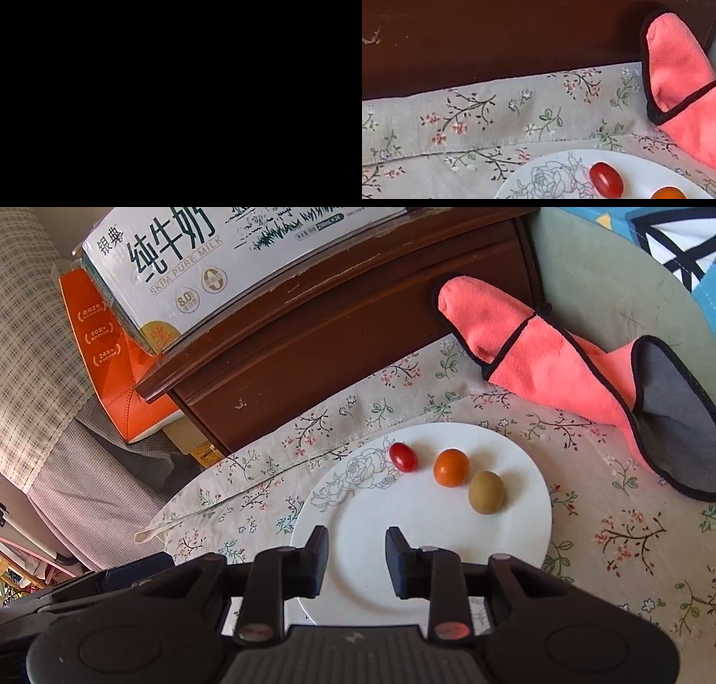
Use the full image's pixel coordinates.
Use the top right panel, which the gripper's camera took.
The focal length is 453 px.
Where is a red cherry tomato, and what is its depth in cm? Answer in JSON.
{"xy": [606, 180], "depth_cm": 33.0}
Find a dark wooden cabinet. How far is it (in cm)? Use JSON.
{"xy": [493, 18], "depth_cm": 34.7}
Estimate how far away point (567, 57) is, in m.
0.405
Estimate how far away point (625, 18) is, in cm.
40.3
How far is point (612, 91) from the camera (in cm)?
41.6
